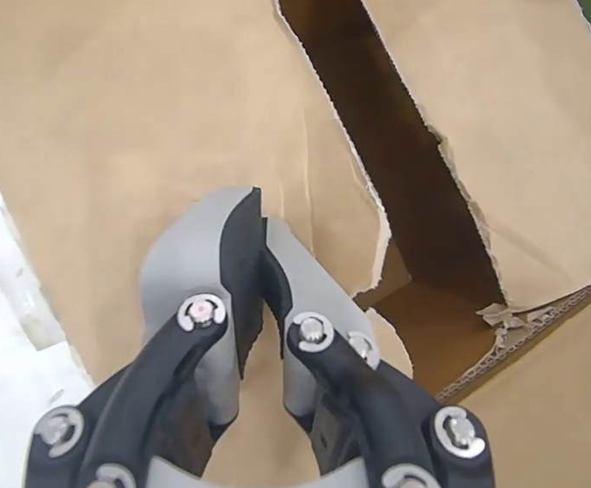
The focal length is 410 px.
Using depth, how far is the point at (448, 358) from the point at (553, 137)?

Looks like 12.6 centimetres.

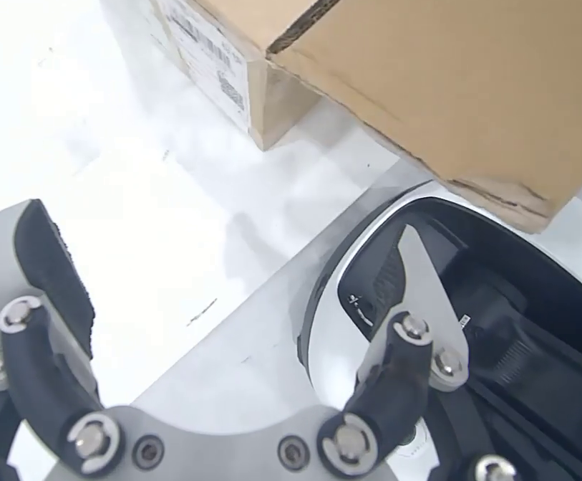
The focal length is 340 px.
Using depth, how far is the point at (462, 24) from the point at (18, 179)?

Looks like 36.7 centimetres.

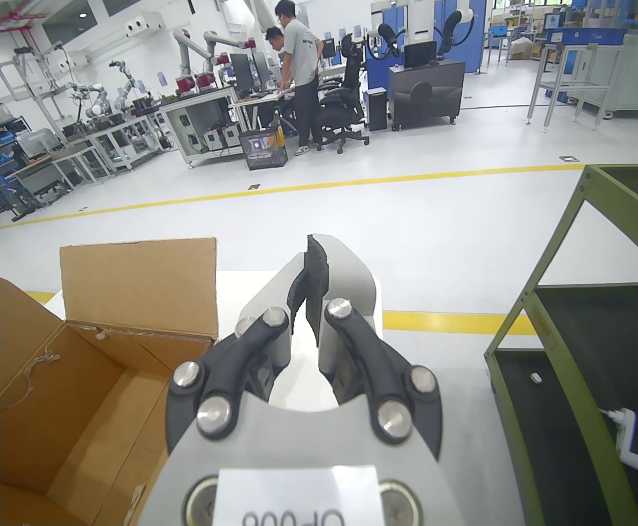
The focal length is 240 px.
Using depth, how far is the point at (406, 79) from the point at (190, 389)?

Looks like 342.5 centimetres.

